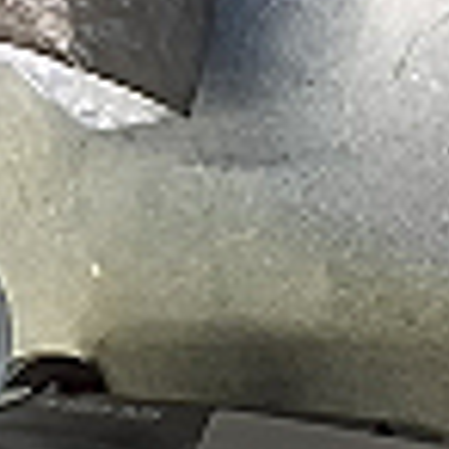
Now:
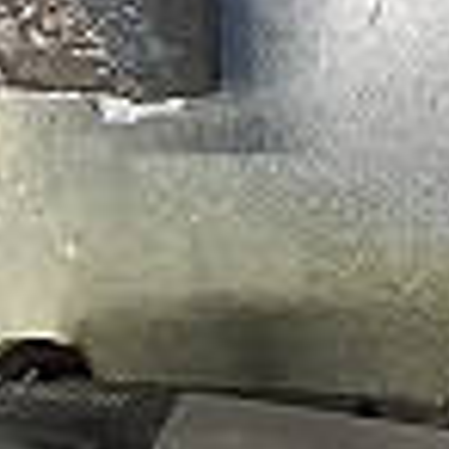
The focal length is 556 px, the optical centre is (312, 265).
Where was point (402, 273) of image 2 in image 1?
[417, 305]
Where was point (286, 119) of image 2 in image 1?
[311, 158]
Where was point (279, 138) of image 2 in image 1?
[304, 175]
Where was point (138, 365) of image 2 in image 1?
[156, 383]
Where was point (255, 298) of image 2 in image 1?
[274, 323]
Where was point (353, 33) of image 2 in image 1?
[379, 84]
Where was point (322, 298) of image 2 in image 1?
[340, 325]
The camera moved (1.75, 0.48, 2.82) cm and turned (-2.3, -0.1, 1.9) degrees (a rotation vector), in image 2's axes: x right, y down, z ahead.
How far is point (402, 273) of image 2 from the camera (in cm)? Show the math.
In image 1: (417, 305)
Lens distortion: small
Without the rotation = (417, 305) rotated by (2.3, 0.1, -1.9) degrees = (419, 279)
Parallax in x = 419 - 402 = 17 px
Pixels from centre = 419 - 312 = 107 px
Depth = (focal length * move right - pixels from centre * move ahead) / parallax = (556 * 1.75 - 107 * 2.82) / 17 = (973 - 301.74) / 17 = 671.26 / 17 = 39.5 cm
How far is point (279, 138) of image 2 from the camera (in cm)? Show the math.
In image 1: (304, 175)
Lens distortion: small
Without the rotation = (304, 175) rotated by (2.3, 0.1, -1.9) degrees = (302, 152)
Parallax in x = 302 - 279 = 23 px
Pixels from centre = 302 - 312 = -10 px
Depth = (focal length * move right - pixels from centre * move ahead) / parallax = (556 * 1.75 - (-10) * 2.82) / 23 = (973 - (-28.2)) / 23 = 1001.2 / 23 = 43.5 cm
